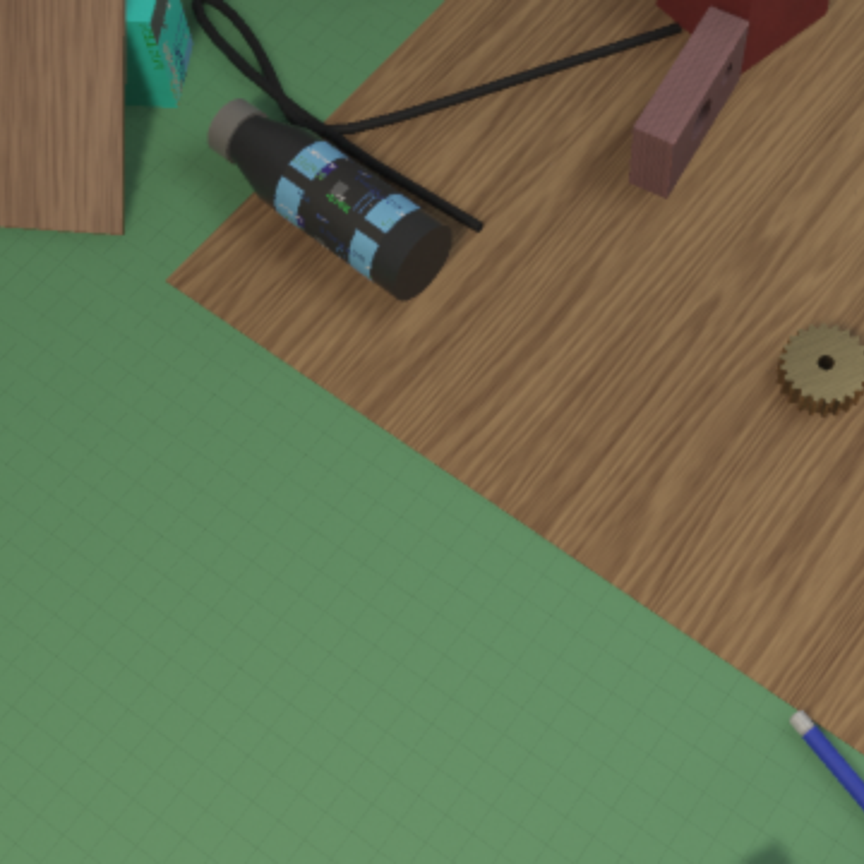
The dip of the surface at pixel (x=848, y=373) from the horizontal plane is 0 degrees.
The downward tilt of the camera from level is 63 degrees.
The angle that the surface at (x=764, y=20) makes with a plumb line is 0 degrees.
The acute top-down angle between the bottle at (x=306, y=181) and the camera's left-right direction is 41 degrees.
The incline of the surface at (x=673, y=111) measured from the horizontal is 1 degree.
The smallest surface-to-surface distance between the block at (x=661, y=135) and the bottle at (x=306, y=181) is 98 millimeters.
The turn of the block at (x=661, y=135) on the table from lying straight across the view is 60 degrees.
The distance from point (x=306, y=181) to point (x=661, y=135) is 170 millimeters.
